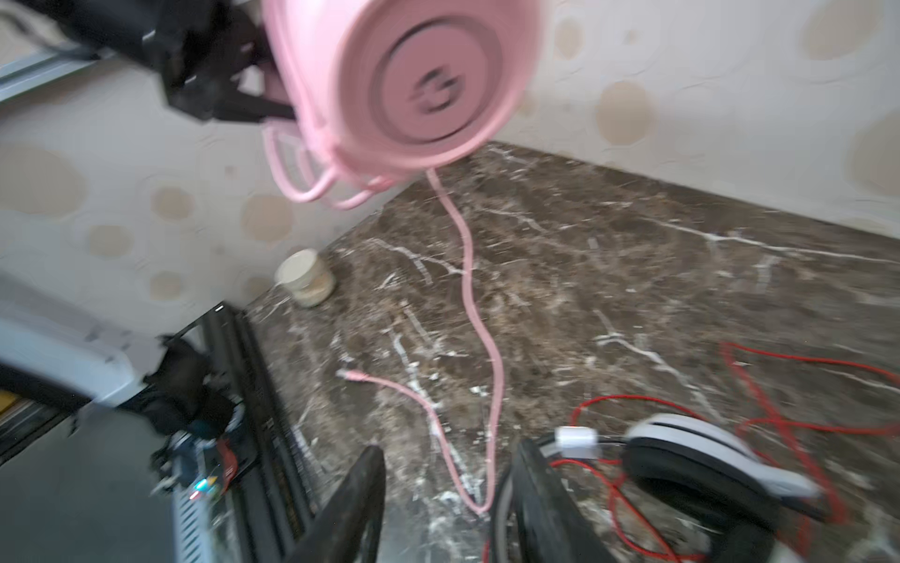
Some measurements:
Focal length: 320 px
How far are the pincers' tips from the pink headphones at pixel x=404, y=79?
12.4 cm
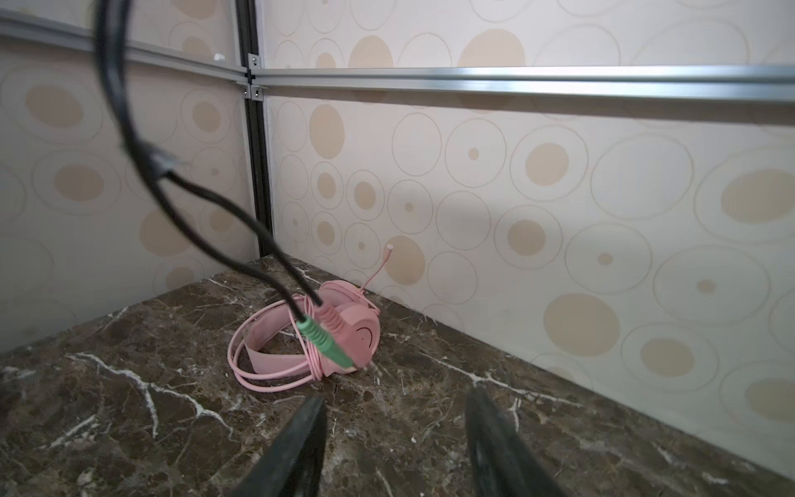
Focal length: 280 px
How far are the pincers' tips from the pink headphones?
33.6 cm
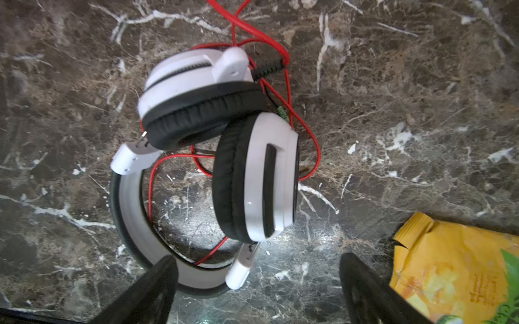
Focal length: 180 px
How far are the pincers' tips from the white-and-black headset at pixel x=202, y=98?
9.5 cm
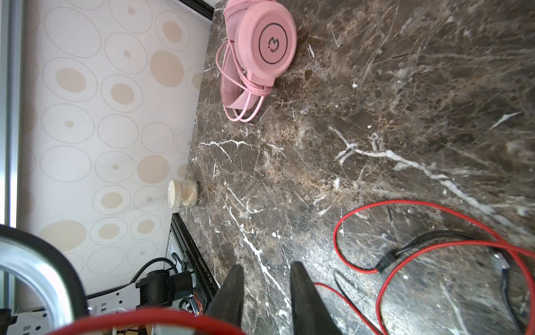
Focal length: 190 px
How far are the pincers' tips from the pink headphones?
29.2 cm
